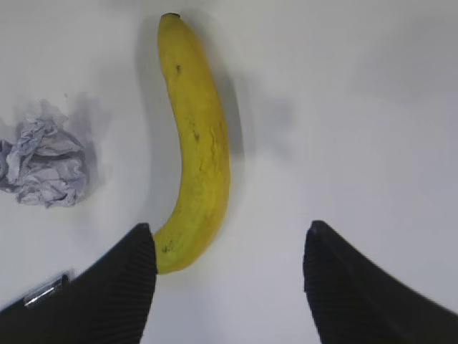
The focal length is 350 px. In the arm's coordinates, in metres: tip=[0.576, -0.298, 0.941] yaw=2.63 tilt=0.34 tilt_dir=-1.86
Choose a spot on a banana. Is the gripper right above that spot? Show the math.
Banana: at (193, 225)
Going straight down, the gripper lands at: (238, 171)
Error right in the image: about -0.029 m
Error up in the image: about -0.031 m
Image right, in the arm's axes = (cos(yaw), sin(yaw)) = (cos(2.63), sin(2.63)) = (-0.872, 0.490)
Image up, in the arm's axes = (-sin(yaw), cos(yaw)) = (-0.490, -0.872)
Move = error right * image right + error up * image up = -0.029 * (-0.872, 0.490) + (-0.031) * (-0.490, -0.872) = (0.040, 0.013) m
Target = tip + move = (0.576, -0.298) + (0.040, 0.013) = (0.616, -0.285) m
Length of the move = sqrt(0.040^2 + 0.013^2) = 0.042 m
Lined up (within 0.02 m)? 0.042 >= 0.02, so no
